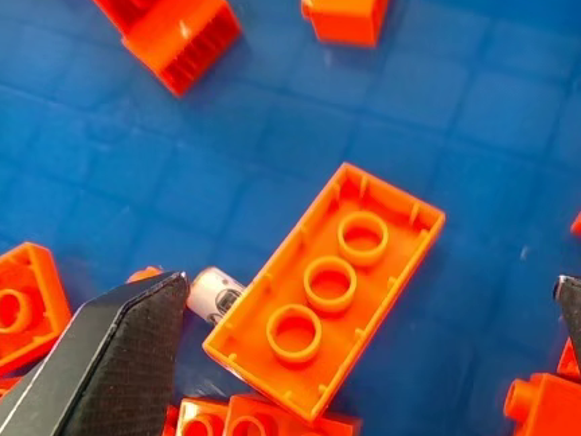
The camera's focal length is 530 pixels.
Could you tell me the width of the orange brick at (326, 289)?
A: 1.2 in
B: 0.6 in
A
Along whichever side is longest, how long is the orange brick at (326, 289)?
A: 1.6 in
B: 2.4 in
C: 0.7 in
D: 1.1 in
B
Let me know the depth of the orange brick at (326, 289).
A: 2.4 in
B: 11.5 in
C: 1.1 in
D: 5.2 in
D
